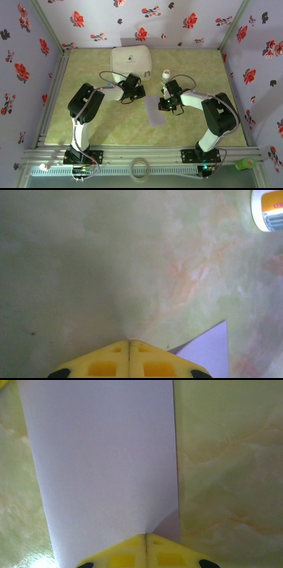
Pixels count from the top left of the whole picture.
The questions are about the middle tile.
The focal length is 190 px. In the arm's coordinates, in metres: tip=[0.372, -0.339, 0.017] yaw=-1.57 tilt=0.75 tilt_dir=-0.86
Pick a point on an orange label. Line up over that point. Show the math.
Orange label: pixel (268, 198)
Where the gripper would land: (129, 337)
Error right in the picture ≈ 0.111 m
Error up in the picture ≈ 0.088 m
Picture right, in the arm's axes = (cos(yaw), sin(yaw)) = (cos(-1.57), sin(-1.57)) = (0.001, -1.000)
Picture up, in the arm's axes = (-sin(yaw), cos(yaw)) = (1.000, 0.001)
Move = error right × picture right + error up × picture up = 0.111 × (0.001, -1.000) + 0.088 × (1.000, 0.001) = (0.088, -0.111) m
Goal = tip + move = (0.372, -0.339) + (0.088, -0.111) = (0.460, -0.450) m
Length of the move = √(0.088² + (-0.111)²) = 0.142 m
Lined up already (within 0.02 m)? 0.142 ≥ 0.02, so no
